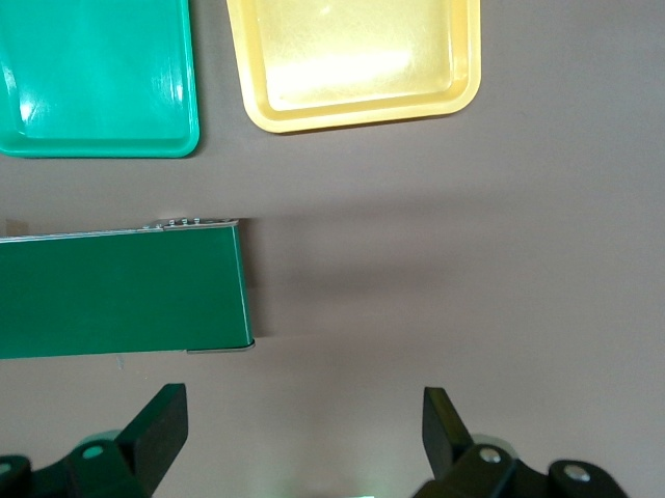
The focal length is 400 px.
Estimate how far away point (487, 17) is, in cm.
44.7
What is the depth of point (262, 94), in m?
0.47
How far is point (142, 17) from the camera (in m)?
0.45
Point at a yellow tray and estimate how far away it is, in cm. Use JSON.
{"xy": [324, 62], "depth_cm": 46.3}
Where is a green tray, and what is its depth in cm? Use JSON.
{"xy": [98, 72], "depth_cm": 46.9}
